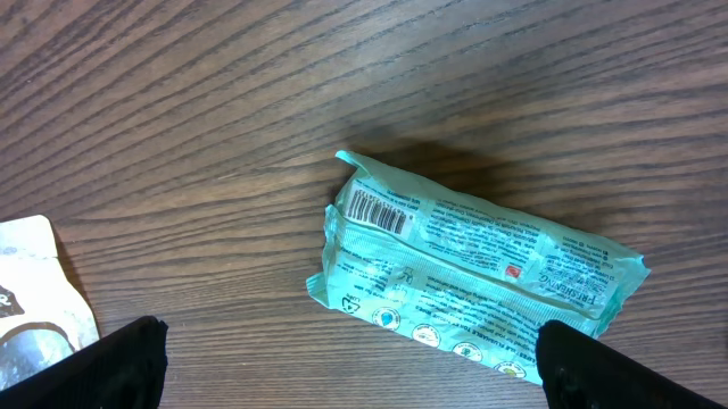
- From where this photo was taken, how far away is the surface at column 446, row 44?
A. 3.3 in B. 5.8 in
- B.
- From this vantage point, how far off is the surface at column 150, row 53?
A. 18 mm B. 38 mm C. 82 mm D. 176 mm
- D.
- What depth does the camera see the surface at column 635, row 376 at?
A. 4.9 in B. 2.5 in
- B.
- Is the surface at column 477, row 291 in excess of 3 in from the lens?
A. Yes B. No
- A.
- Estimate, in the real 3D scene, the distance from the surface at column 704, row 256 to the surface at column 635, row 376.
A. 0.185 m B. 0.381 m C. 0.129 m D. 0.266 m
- C.
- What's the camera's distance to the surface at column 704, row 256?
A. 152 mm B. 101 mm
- A.
